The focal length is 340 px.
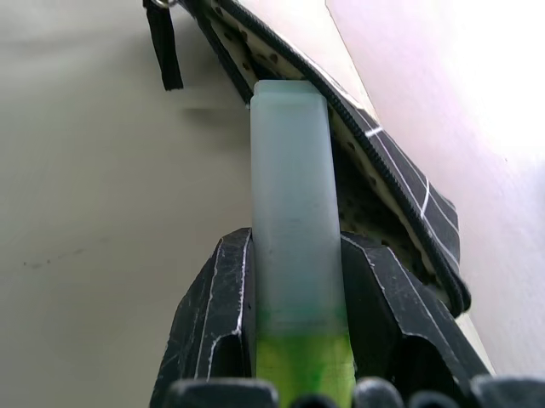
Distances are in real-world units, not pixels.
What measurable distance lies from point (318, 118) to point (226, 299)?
0.201ft

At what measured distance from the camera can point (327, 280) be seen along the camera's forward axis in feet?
0.27

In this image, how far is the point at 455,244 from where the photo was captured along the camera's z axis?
0.10 meters

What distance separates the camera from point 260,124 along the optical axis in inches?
3.85

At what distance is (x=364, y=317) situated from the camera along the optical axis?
0.232 ft

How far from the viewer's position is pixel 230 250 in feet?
0.26

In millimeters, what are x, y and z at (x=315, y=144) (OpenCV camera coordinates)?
(14, -17, 97)

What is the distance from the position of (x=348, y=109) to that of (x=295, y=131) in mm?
19

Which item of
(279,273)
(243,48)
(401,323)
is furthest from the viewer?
(243,48)

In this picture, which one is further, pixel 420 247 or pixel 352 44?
pixel 352 44

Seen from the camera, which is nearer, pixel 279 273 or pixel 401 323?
pixel 401 323

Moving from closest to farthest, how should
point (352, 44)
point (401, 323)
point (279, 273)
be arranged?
1. point (401, 323)
2. point (279, 273)
3. point (352, 44)

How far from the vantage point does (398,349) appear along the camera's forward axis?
58mm

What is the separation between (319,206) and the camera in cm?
9.0

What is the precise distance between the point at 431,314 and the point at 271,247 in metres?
0.04

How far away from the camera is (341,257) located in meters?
0.09

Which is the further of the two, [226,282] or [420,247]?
[420,247]

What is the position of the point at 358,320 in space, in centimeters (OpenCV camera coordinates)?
(2.0, 2.6, 7.4)

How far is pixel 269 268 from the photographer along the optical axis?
84 mm

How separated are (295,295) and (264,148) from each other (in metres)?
0.04

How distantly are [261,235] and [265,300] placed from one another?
16mm

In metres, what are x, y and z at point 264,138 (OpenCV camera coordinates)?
(-0.001, -0.019, 0.096)
